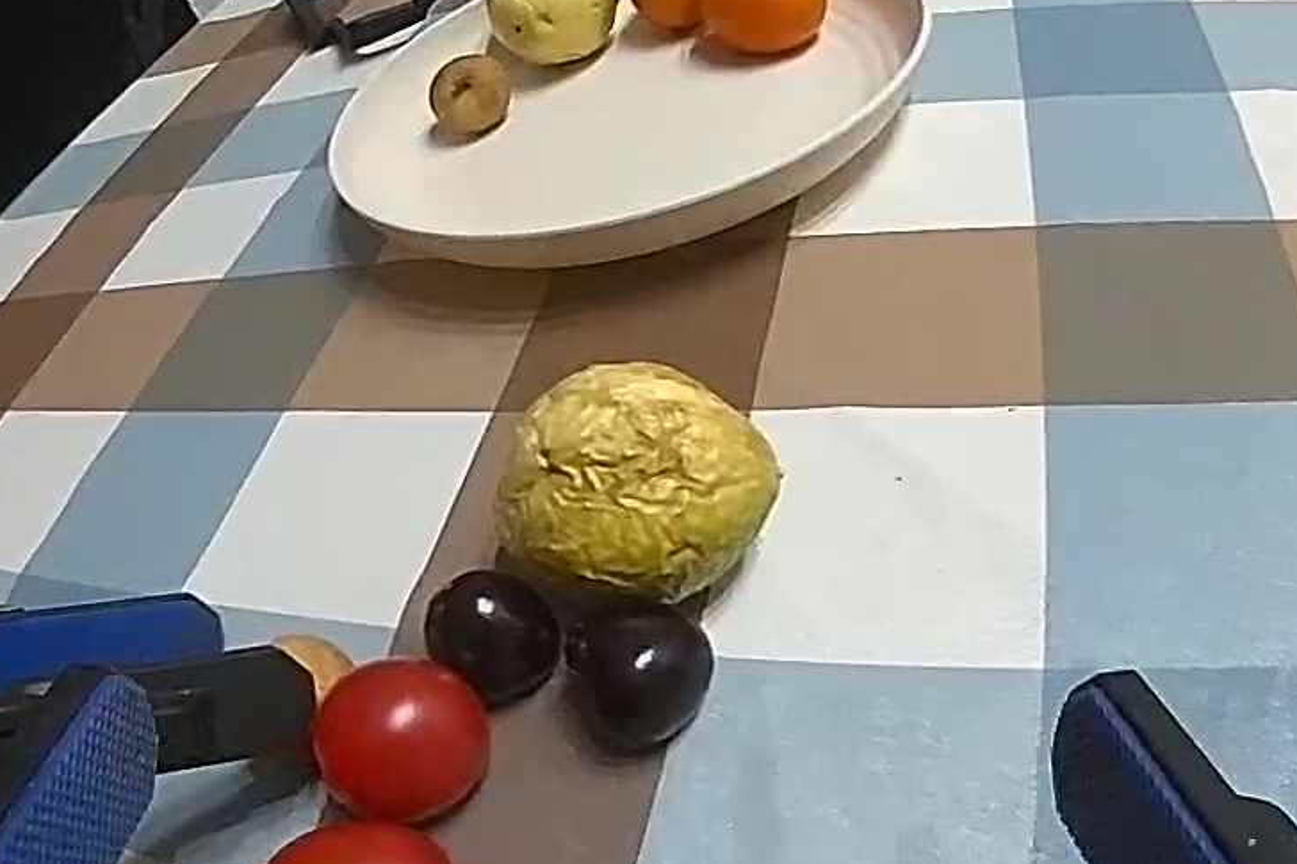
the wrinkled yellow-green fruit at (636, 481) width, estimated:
5 centimetres
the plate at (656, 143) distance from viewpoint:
37 centimetres
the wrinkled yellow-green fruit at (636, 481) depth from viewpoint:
21 centimetres
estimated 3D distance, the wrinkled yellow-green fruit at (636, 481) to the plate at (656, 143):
19 centimetres
